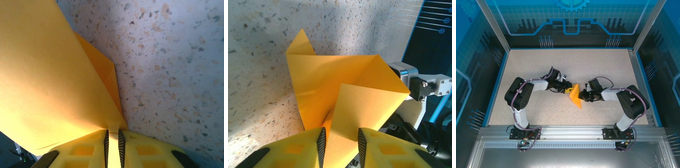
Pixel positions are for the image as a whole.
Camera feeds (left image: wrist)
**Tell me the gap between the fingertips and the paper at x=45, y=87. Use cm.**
5.5 centimetres.

